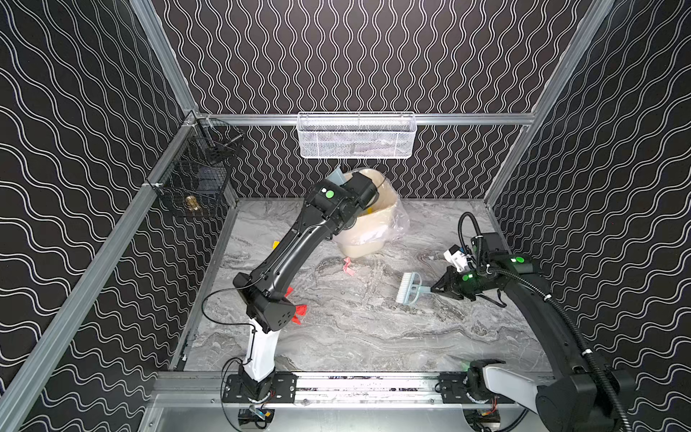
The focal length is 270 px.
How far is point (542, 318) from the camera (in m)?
0.47
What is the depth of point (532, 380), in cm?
52.0
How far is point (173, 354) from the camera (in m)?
0.86
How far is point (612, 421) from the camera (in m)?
0.41
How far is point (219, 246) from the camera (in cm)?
113.1
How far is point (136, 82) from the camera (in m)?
0.70
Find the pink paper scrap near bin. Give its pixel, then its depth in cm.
(349, 271), 98.5 cm
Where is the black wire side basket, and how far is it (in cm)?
(195, 180), 94.3 cm
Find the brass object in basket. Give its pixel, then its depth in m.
(192, 203), 0.834 m
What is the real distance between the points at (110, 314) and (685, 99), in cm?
128.3
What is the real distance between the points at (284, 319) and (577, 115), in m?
0.98
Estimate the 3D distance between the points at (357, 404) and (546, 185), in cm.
124.2
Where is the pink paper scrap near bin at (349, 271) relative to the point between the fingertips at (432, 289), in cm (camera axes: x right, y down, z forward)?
-23.6, -2.0, 21.4
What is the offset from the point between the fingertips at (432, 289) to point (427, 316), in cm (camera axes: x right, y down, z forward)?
2.2, 11.8, 12.5
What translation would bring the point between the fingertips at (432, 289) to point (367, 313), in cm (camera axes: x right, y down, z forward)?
-17.7, 10.8, 13.1
